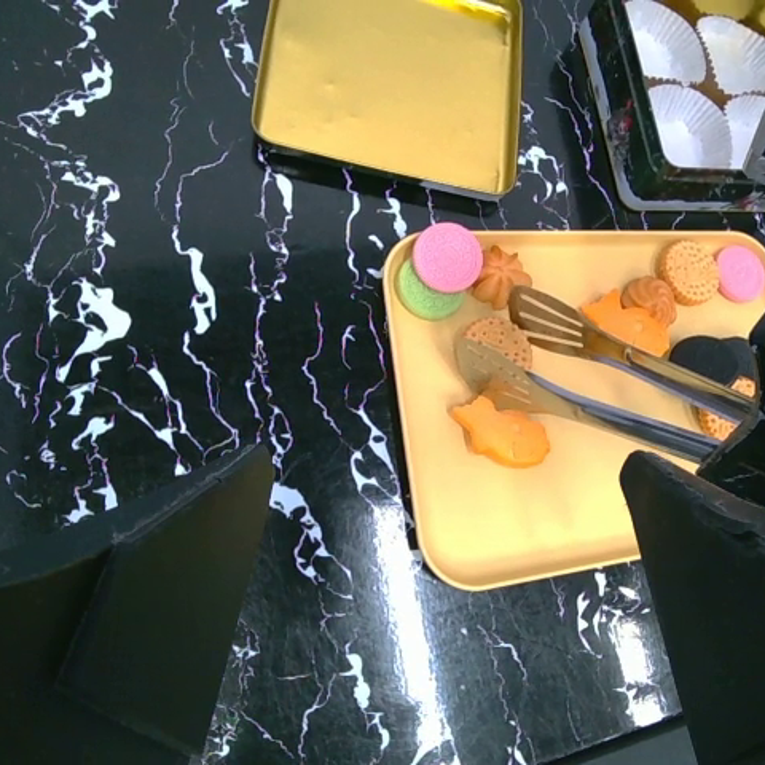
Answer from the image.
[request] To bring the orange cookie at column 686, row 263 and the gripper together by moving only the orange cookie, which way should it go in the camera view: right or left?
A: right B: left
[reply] B
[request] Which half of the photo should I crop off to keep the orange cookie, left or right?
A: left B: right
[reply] A
